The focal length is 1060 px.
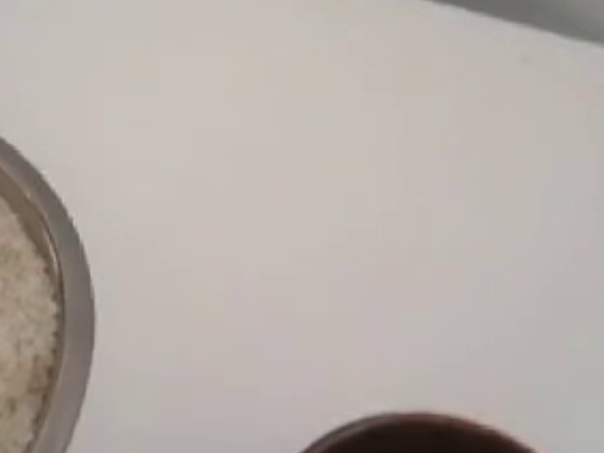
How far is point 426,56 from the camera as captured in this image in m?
0.441

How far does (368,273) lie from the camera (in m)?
0.350

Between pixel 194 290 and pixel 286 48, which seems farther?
pixel 286 48

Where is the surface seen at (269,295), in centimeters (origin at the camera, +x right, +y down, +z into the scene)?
(-1.0, 2.2, 33.9)

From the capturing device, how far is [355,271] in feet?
1.148

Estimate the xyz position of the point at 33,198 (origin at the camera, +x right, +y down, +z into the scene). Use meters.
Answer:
(-0.079, -0.008, 0.309)

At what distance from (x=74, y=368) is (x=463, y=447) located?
0.101 m

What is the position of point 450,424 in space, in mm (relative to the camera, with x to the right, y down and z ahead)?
(30, 40, 223)

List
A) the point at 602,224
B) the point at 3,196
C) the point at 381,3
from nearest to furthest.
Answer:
1. the point at 3,196
2. the point at 602,224
3. the point at 381,3

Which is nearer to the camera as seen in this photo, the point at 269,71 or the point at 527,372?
the point at 527,372

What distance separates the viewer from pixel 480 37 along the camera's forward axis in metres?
0.456

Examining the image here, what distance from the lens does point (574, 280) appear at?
357 mm

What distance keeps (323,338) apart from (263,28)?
16.8 centimetres

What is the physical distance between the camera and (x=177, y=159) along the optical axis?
381mm

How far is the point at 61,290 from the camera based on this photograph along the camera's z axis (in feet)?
0.940

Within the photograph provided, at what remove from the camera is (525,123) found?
0.416m

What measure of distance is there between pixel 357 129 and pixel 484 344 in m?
0.107

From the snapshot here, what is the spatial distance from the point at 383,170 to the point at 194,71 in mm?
89

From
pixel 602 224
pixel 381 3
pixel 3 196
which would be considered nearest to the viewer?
pixel 3 196

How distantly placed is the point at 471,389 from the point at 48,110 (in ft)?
0.612

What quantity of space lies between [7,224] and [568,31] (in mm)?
289

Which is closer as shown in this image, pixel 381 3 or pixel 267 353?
pixel 267 353

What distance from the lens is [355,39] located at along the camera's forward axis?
17.60 inches
